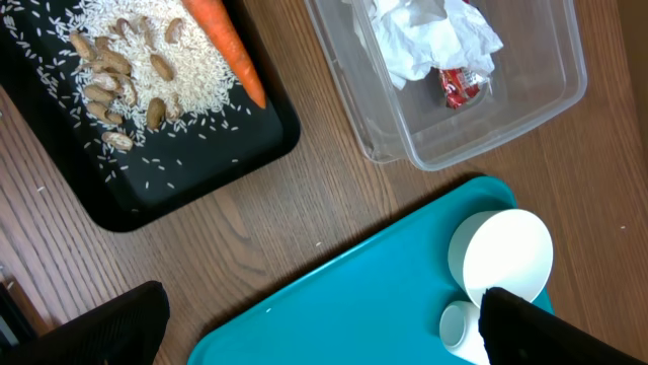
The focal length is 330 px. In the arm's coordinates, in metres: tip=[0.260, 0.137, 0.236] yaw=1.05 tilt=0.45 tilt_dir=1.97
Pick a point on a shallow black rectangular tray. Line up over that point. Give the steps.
Shallow black rectangular tray: pixel (125, 204)
Where the gripper would land: (255, 191)
Error right in the image: about -0.117 m
Error up in the image: about -0.009 m
Image right, in the arm's axes = (cos(yaw), sin(yaw)) = (cos(1.05), sin(1.05)) = (0.498, 0.867)
Image up, in the arm's axes = (-sin(yaw), cos(yaw)) = (-0.867, 0.498)
Move = error right * image right + error up * image up = -0.117 * (0.498, 0.867) + (-0.009) * (-0.867, 0.498) = (-0.050, -0.106) m
New position = tip + move = (0.260, 0.137) + (-0.050, -0.106) = (0.210, 0.031) m
Length of the move = sqrt((-0.050)^2 + (-0.106)^2) = 0.117 m
Lined up before moving (within 0.02 m)? 0.117 >= 0.02, so no
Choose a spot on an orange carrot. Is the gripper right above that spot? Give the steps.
Orange carrot: pixel (228, 39)
Where the gripper would land: (255, 191)
Error right in the image: about -0.024 m
Error up in the image: about 0.137 m
Image right, in the arm's axes = (cos(yaw), sin(yaw)) = (cos(1.05), sin(1.05)) = (0.498, 0.867)
Image up, in the arm's axes = (-sin(yaw), cos(yaw)) = (-0.867, 0.498)
Move = error right * image right + error up * image up = -0.024 * (0.498, 0.867) + 0.137 * (-0.867, 0.498) = (-0.131, 0.047) m
New position = tip + move = (0.260, 0.137) + (-0.131, 0.047) = (0.129, 0.184) m
Length of the move = sqrt((-0.131)^2 + 0.047^2) = 0.139 m
Lined up (within 0.02 m)? 0.139 >= 0.02, so no
